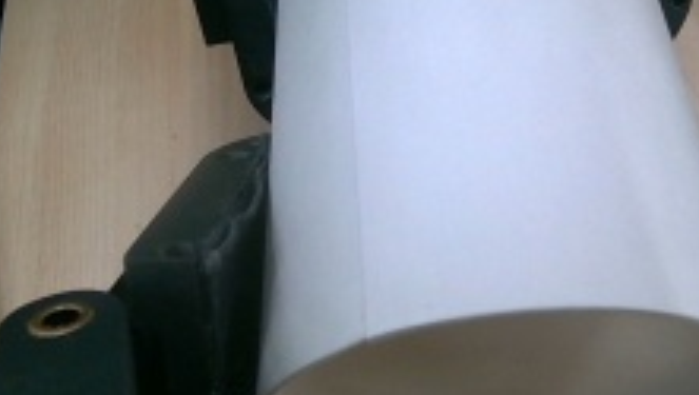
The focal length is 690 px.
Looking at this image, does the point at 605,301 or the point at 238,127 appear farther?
the point at 238,127

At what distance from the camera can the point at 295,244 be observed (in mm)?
72

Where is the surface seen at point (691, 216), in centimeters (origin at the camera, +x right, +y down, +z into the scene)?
(3.4, 0.2, 6.5)

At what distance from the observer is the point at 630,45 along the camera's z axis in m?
0.073

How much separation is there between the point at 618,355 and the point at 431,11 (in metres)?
0.041

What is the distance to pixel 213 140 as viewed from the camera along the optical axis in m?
0.241

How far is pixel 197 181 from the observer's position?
8.3cm

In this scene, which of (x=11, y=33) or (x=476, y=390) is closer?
(x=476, y=390)

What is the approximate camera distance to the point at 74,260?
0.238 m

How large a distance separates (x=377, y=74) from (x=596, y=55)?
0.077 ft

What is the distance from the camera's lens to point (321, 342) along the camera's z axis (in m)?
0.064

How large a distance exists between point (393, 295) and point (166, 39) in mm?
230

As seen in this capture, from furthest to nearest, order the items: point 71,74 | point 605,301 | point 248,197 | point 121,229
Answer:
point 71,74, point 121,229, point 248,197, point 605,301

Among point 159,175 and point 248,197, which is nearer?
point 248,197

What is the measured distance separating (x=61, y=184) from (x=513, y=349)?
21.8 centimetres

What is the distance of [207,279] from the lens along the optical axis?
2.67 inches

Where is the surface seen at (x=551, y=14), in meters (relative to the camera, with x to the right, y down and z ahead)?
(0.022, -0.020, 0.072)

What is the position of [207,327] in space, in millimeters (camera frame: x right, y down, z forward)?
(-14, 12, 70)

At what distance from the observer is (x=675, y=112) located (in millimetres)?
72

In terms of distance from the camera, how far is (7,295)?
9.45 inches

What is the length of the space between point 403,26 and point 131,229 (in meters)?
0.182

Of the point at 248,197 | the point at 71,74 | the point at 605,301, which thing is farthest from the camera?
the point at 71,74

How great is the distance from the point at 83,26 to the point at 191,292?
0.246m
